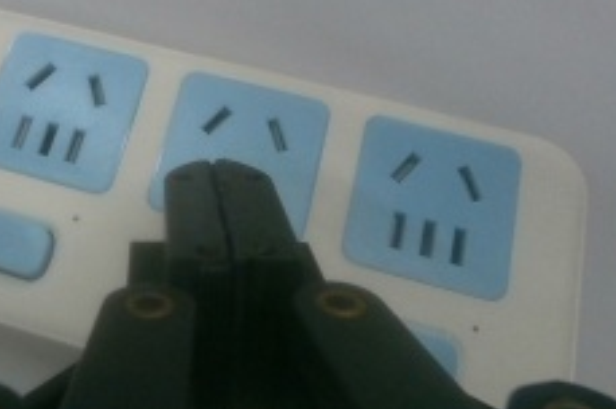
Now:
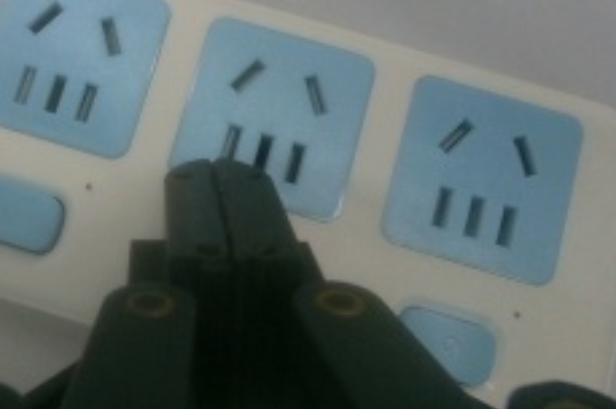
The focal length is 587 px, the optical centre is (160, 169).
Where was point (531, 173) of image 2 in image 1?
[477, 198]
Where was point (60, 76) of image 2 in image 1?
[52, 124]
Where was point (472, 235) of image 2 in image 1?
[427, 255]
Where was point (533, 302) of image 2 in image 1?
[490, 317]
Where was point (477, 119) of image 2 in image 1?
[424, 153]
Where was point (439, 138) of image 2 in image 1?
[391, 169]
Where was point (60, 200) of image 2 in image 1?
[50, 231]
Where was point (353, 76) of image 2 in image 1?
[311, 118]
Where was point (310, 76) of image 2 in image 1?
[272, 119]
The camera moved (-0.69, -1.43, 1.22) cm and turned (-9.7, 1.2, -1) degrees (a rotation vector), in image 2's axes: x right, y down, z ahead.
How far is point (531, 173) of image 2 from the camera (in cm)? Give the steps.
Same point in image 1: (477, 198)
Lens distortion: small
Without the rotation = (477, 198) rotated by (9.7, -1.2, 1) degrees = (463, 104)
Disparity in y = 104 − 173 = -69 px
Pixels from centre = 104 − 169 = -65 px
Depth = (focal length × move down − pixels from centre × move ahead) ÷ disparity = (587 × (-1.43) − (-65) × 1.22) ÷ (-69) = (-839.41 − (-79.3)) ÷ (-69) = -760.11 ÷ (-69) = 11.0 cm
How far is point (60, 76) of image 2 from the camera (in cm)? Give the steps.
Same point in image 1: (52, 124)
Lens distortion: small
Without the rotation = (52, 124) rotated by (9.7, -1.2, 1) degrees = (38, 19)
Disparity in y = 19 − 76 = -57 px
Pixels from centre = 19 − 169 = -150 px
Depth = (focal length × move down − pixels from centre × move ahead) ÷ disparity = (587 × (-1.43) − (-150) × 1.22) ÷ (-57) = (-839.41 − (-183)) ÷ (-57) = -656.41 ÷ (-57) = 11.5 cm
